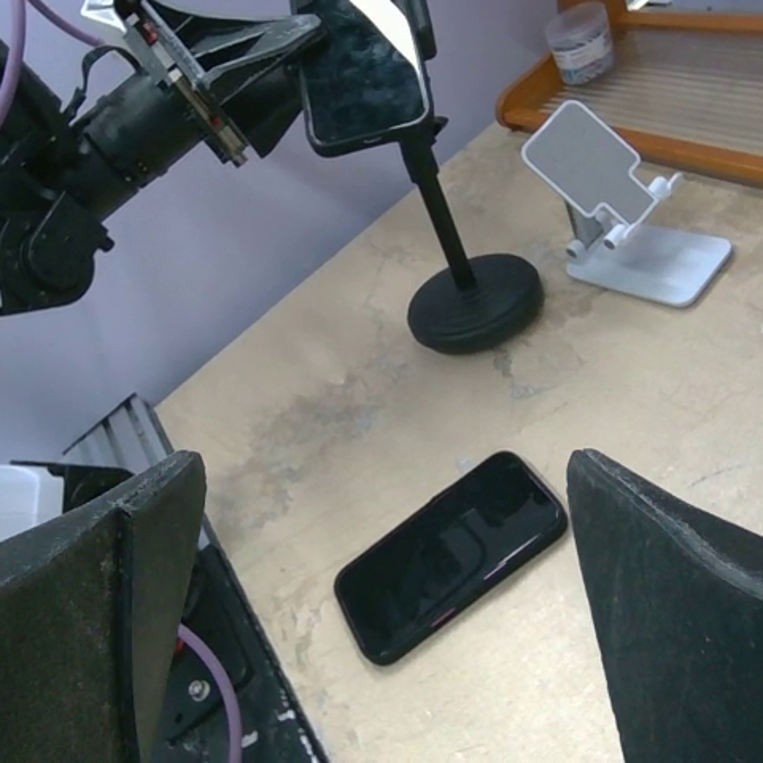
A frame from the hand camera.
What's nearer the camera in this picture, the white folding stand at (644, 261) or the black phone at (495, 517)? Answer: The closer one is the black phone.
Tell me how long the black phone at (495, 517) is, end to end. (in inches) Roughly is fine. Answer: Around 6 inches long.
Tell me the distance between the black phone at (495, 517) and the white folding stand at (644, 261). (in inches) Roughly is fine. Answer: Roughly 9 inches in a straight line.
